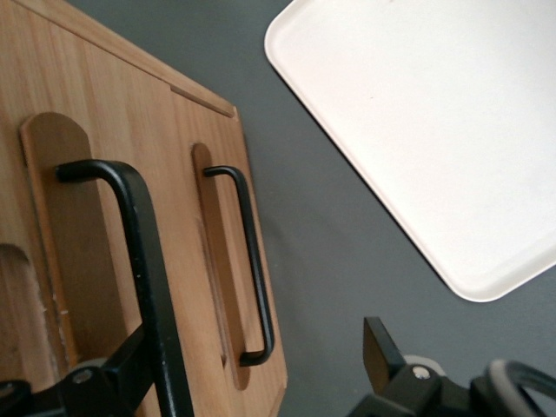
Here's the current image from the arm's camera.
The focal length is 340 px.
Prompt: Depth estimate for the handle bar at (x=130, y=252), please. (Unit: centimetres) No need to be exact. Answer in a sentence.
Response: The distance from the camera to the handle bar at (x=130, y=252) is 12 cm.

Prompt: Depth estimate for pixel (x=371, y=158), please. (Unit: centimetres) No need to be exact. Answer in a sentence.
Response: The distance from the camera to pixel (x=371, y=158) is 37 cm.

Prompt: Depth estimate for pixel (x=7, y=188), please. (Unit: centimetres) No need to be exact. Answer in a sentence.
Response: The distance from the camera to pixel (x=7, y=188) is 12 cm.

